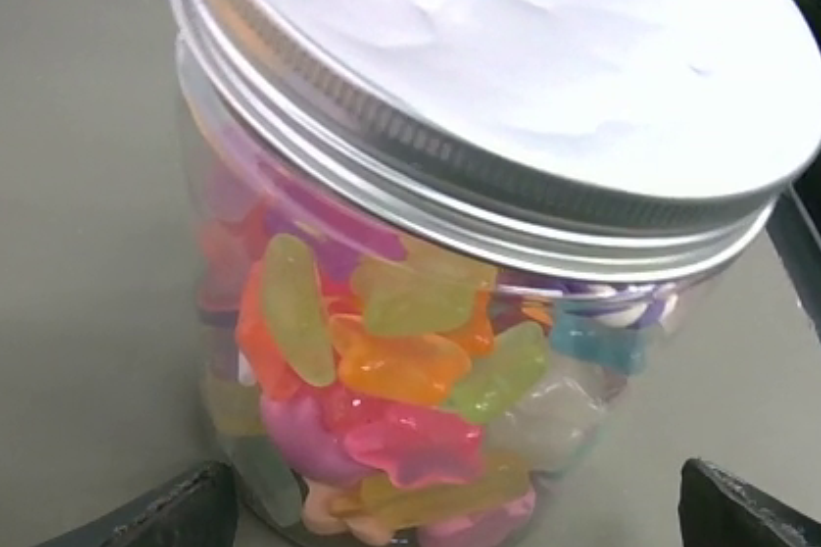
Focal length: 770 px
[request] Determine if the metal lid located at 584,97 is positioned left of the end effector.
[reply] No
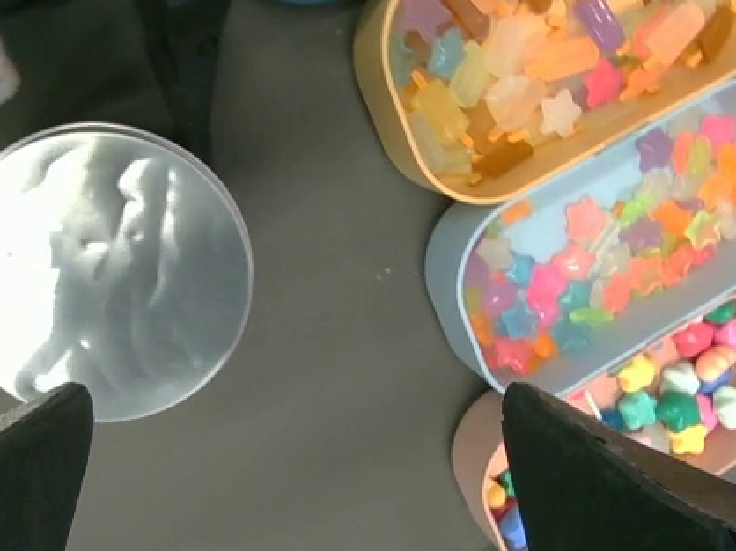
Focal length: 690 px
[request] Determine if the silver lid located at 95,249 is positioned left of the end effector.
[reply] Yes
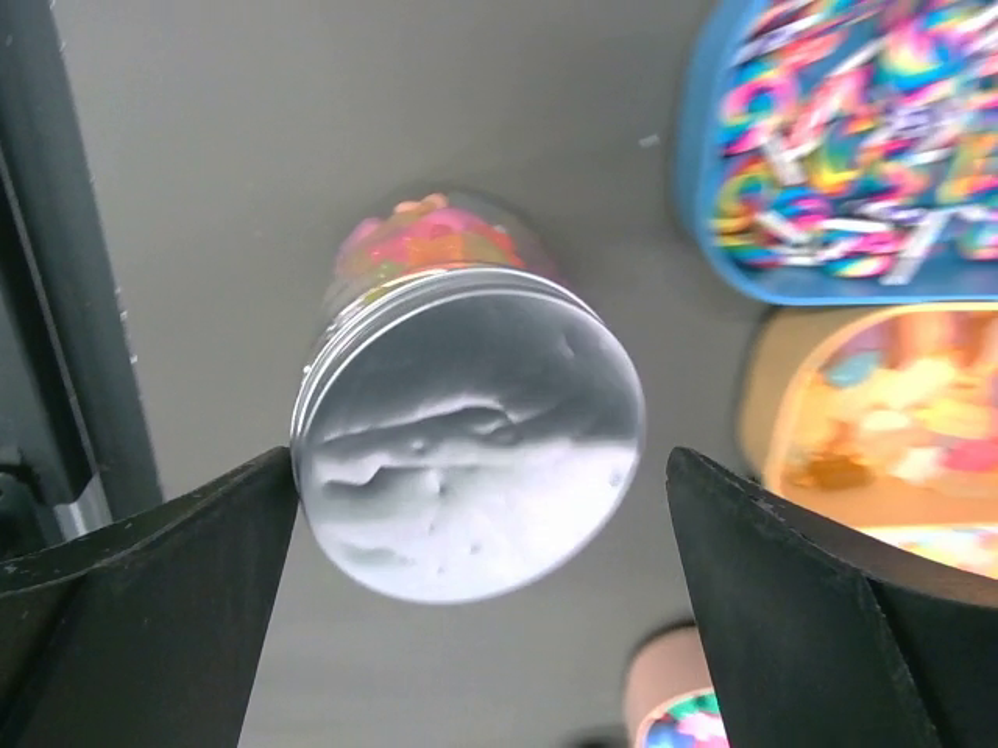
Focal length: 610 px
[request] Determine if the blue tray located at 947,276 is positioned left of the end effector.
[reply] No
